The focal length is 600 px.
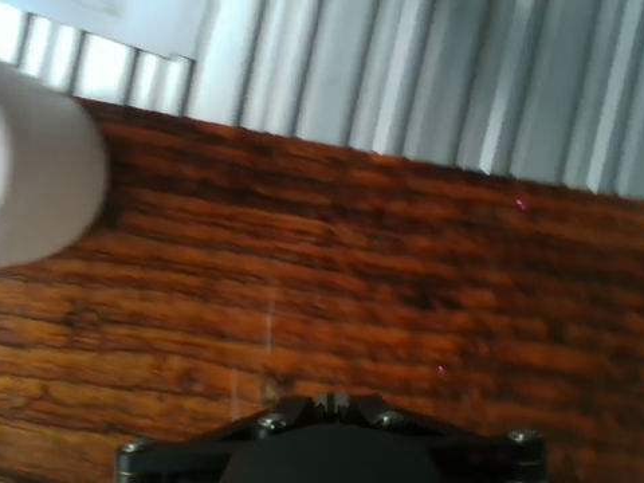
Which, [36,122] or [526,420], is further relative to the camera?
[526,420]

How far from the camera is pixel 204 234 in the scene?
43.4 cm

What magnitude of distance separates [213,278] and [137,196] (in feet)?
0.259

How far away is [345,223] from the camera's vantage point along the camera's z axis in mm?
433

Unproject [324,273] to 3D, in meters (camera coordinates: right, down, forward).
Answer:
(0.001, 0.023, 0.434)

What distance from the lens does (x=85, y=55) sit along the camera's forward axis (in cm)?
43.2

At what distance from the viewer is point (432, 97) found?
431mm

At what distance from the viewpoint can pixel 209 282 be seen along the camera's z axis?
1.427ft

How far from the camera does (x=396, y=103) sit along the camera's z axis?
43.2 cm

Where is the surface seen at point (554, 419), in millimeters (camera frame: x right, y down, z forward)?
(168, 128, 435)

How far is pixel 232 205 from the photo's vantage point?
1.422 feet

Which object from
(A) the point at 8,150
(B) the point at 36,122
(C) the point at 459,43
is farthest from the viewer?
(C) the point at 459,43

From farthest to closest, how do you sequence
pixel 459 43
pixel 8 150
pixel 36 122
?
pixel 459 43, pixel 36 122, pixel 8 150

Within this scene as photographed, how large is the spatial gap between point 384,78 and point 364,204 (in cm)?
9.1

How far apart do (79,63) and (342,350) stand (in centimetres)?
27.5

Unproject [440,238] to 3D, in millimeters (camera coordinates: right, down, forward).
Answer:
(85, -2, 433)

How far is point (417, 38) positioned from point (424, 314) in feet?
0.649

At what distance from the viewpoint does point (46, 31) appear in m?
0.432

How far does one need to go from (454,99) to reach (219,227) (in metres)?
0.191

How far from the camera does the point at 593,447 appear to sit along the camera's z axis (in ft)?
1.430

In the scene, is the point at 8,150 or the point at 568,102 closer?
the point at 8,150

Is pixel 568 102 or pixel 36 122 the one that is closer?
pixel 36 122

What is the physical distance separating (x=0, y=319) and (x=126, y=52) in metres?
0.207
